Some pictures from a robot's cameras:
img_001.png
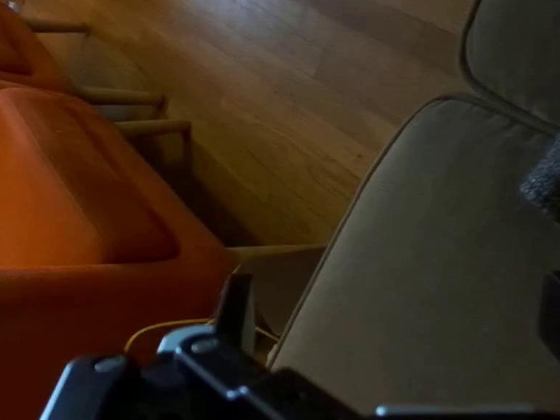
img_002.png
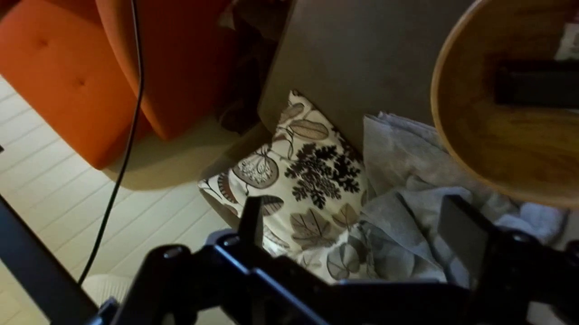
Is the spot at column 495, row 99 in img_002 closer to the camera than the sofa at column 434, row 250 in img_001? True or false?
False.
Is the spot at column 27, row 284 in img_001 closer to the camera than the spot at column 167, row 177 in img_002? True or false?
True.
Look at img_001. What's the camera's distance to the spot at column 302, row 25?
Roughly 42.1in.
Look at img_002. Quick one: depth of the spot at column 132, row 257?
Roughly 45.3in.
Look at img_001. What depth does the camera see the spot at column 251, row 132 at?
Roughly 46.4in.
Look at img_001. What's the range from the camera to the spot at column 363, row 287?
Roughly 16.5in.
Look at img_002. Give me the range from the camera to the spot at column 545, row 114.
Roughly 17.2in.
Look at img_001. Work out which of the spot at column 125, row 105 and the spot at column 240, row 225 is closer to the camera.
The spot at column 240, row 225.
